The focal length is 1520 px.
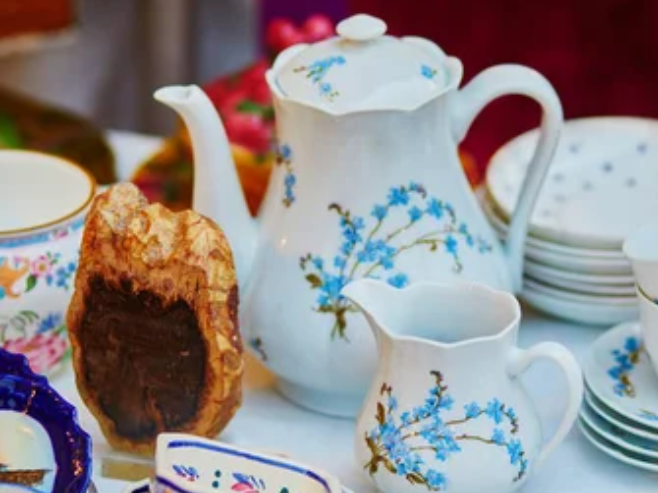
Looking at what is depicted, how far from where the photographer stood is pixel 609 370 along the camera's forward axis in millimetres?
1027

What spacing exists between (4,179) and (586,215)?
0.45 metres

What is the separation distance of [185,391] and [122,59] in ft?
4.89

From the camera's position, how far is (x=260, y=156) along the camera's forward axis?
4.00 ft

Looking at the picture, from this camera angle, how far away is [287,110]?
971 mm

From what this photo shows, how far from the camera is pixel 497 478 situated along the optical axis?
89 centimetres

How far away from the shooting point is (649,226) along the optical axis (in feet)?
3.32

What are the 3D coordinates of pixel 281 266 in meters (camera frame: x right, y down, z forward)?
(-0.03, 0.01, 0.99)

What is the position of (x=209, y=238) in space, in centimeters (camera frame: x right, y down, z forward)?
(-7, 0, 91)

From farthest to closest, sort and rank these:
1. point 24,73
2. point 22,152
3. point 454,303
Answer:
point 24,73 > point 22,152 > point 454,303

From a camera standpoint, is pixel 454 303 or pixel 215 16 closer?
pixel 454 303

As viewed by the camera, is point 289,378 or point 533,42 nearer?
point 289,378

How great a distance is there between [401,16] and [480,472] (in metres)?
1.57

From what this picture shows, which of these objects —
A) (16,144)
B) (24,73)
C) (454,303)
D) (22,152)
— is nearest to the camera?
(454,303)

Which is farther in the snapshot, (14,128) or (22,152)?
(14,128)

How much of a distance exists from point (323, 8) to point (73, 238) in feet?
4.07

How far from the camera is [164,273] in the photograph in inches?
36.1

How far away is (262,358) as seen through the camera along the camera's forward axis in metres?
1.03

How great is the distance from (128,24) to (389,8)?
0.40 metres

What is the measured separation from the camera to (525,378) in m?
1.07

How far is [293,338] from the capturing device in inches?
39.0

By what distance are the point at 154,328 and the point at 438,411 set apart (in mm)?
185

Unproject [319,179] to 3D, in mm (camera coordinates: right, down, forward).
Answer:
(-6, -43, 978)
